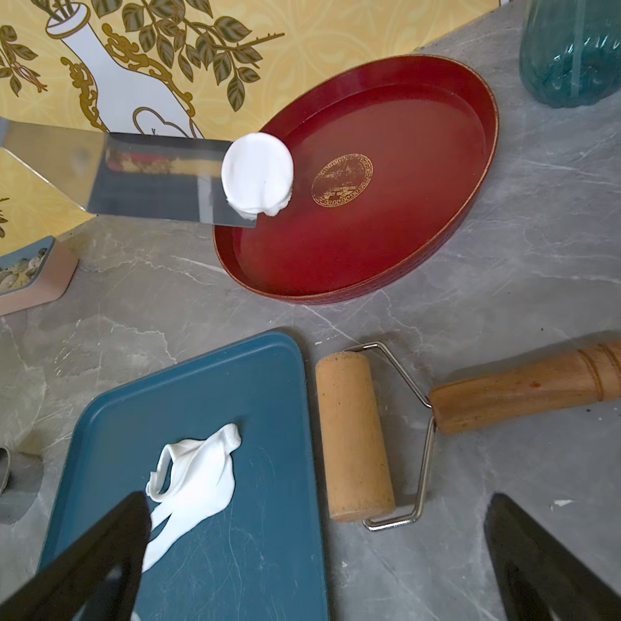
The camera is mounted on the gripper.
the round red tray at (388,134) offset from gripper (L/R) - right by 3.2 in
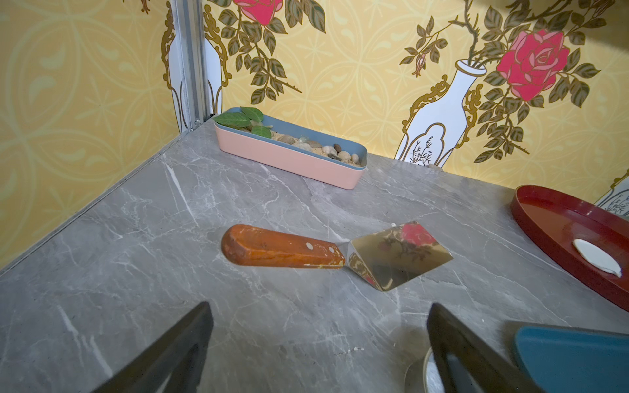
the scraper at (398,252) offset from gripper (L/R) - right by 4.3 in
